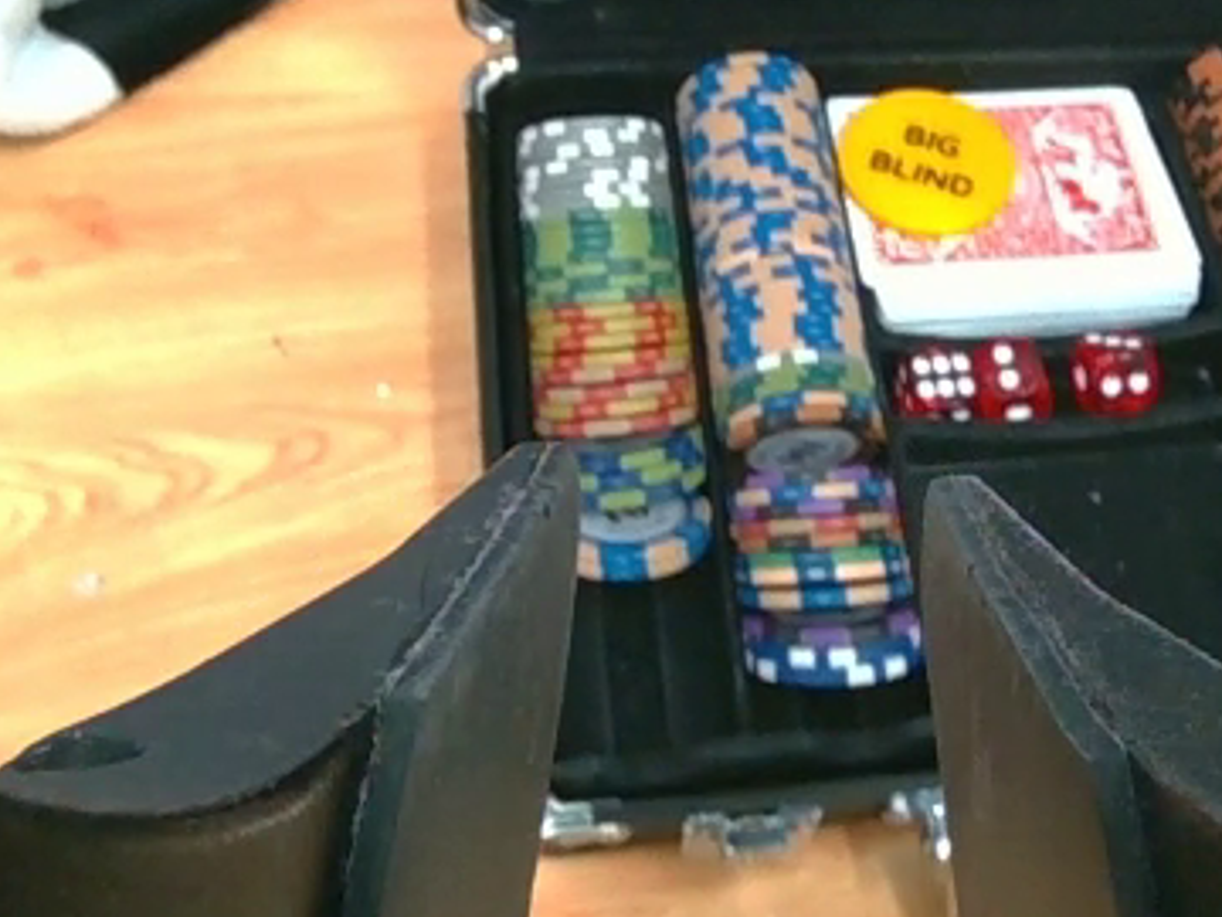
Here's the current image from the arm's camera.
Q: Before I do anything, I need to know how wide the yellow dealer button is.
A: 48 mm
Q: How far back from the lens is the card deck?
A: 396 mm
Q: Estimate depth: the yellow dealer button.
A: 399 mm
